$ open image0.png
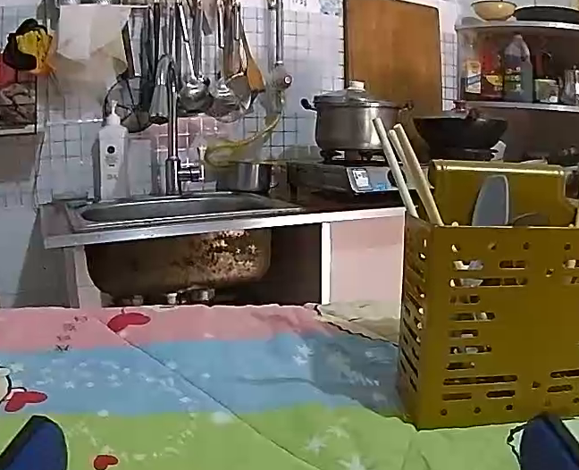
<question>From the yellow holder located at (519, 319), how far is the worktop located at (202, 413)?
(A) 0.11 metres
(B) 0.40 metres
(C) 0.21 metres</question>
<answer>(C) 0.21 metres</answer>
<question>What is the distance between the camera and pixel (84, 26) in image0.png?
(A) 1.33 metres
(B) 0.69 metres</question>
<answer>(A) 1.33 metres</answer>
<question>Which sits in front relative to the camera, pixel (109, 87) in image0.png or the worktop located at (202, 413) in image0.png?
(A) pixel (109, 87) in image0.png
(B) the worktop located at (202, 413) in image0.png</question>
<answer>(B) the worktop located at (202, 413) in image0.png</answer>
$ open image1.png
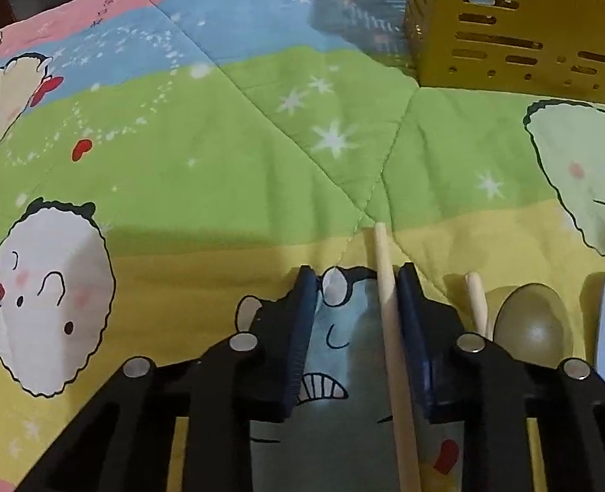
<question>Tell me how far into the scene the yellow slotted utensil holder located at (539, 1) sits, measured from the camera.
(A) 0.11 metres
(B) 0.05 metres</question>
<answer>(A) 0.11 metres</answer>
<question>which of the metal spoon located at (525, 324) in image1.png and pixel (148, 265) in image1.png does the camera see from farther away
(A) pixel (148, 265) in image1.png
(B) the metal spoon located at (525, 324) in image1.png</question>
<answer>(A) pixel (148, 265) in image1.png</answer>
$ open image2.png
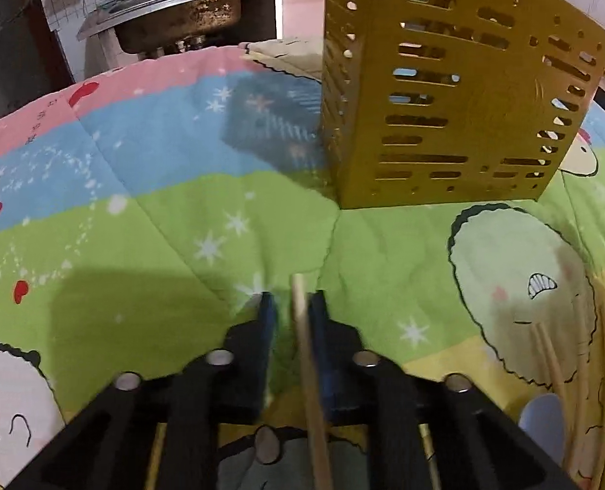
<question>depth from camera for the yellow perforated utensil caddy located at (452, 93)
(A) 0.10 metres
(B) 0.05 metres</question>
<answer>(A) 0.10 metres</answer>
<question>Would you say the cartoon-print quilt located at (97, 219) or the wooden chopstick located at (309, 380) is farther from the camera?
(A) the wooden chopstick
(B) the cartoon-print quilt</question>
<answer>(B) the cartoon-print quilt</answer>
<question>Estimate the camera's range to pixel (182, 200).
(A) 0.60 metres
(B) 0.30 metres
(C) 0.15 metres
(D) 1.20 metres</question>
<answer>(C) 0.15 metres</answer>
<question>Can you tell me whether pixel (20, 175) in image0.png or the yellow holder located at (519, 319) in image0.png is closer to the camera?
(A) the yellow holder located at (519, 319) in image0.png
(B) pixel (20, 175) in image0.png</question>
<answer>(A) the yellow holder located at (519, 319) in image0.png</answer>
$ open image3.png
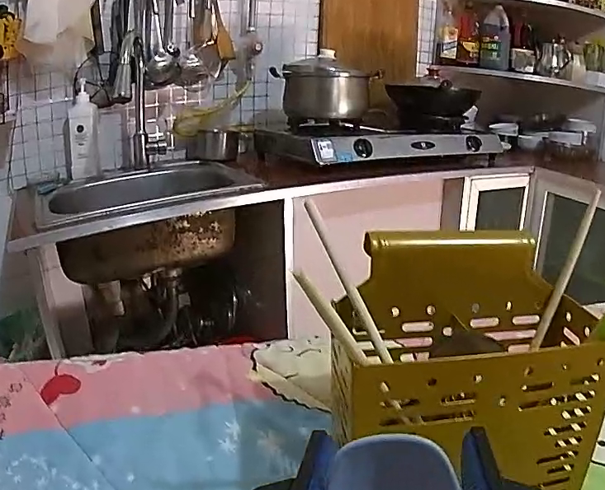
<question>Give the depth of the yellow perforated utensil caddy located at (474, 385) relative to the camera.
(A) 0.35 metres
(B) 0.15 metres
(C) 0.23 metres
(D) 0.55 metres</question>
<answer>(C) 0.23 metres</answer>
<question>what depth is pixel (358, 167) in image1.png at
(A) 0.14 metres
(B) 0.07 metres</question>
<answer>(A) 0.14 metres</answer>
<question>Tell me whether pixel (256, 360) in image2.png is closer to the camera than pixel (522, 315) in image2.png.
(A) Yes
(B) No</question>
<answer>(A) Yes</answer>
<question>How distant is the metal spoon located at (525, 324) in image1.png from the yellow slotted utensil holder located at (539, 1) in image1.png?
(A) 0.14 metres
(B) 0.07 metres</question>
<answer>(A) 0.14 metres</answer>
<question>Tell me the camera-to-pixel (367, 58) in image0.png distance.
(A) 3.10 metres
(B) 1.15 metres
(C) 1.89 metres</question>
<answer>(C) 1.89 metres</answer>
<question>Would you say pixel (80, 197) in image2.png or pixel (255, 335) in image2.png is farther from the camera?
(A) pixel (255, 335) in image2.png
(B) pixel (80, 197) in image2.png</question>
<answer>(B) pixel (80, 197) in image2.png</answer>
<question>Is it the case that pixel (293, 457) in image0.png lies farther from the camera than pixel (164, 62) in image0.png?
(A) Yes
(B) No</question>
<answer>(B) No</answer>
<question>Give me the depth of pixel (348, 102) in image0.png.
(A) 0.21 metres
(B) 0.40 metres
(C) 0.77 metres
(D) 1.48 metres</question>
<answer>(D) 1.48 metres</answer>
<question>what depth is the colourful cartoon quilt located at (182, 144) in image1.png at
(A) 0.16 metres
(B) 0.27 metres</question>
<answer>(A) 0.16 metres</answer>
